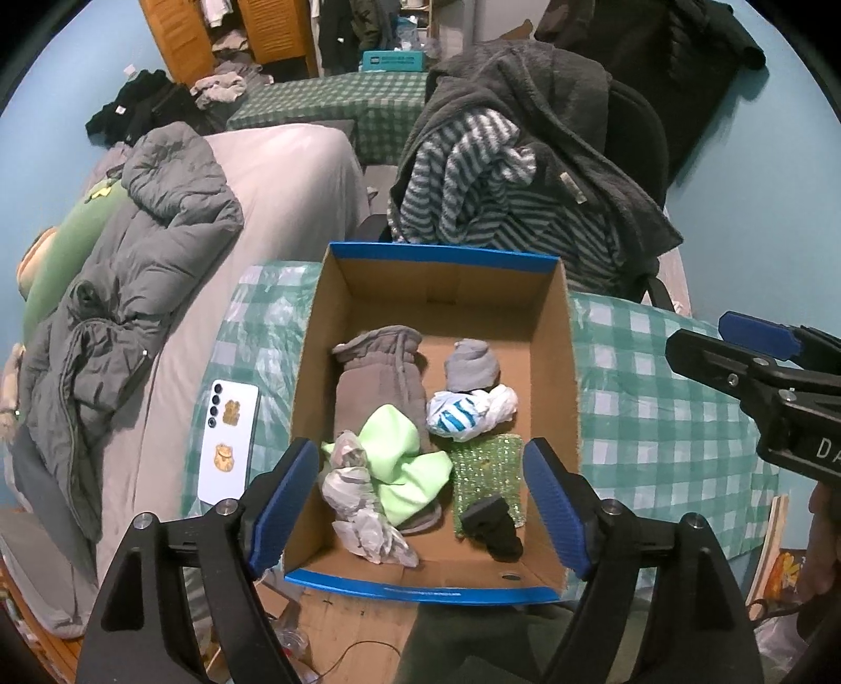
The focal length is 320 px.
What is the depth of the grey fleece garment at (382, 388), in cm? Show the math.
Physical size: about 8.7 cm
Endpoints: (336, 390), (424, 388)
Apparent size = sqrt((424 - 336)^2 + (390 - 388)^2) = 88 px
Distance from the camera = focal length * physical size / apparent size = 320 * 8.7 / 88 = 31.6 cm
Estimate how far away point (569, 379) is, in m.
0.25
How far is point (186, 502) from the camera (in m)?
0.30
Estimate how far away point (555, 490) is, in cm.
8.9
